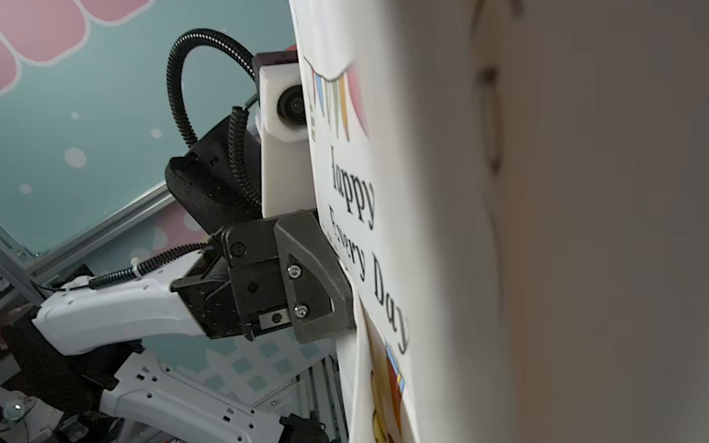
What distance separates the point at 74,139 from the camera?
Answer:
roughly 67.9 centimetres
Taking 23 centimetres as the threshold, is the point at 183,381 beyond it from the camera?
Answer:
yes
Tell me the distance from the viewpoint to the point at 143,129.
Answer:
roughly 69.1 centimetres
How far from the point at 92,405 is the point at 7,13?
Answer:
roughly 48.8 centimetres
